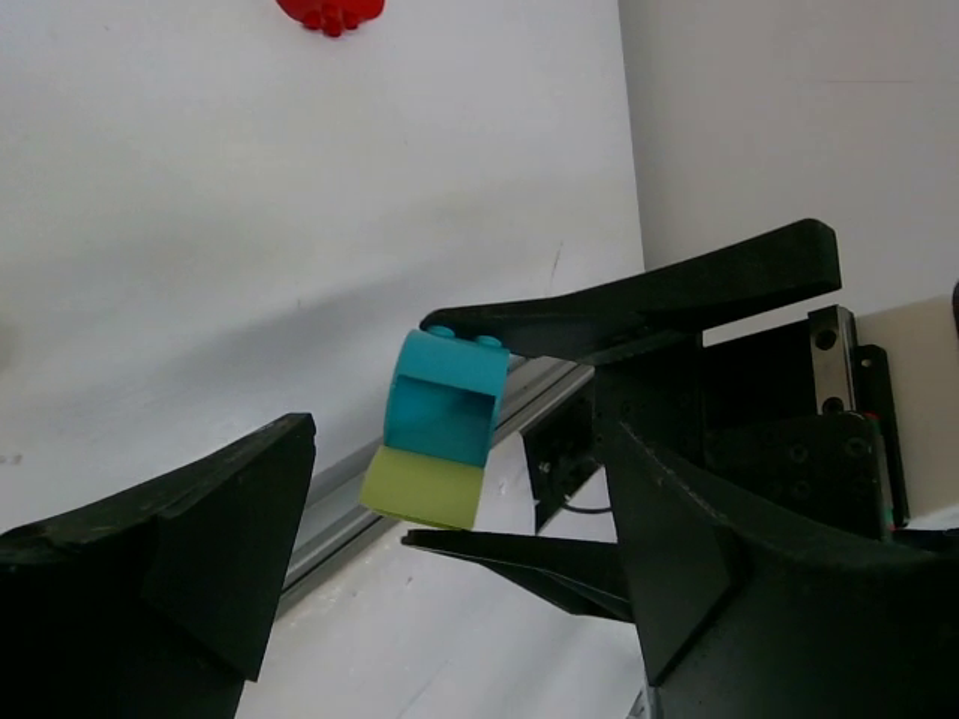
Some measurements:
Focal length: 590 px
If the gripper moves 2 inches in the direction it points, is it still short of the teal-blue lego, or not?

No

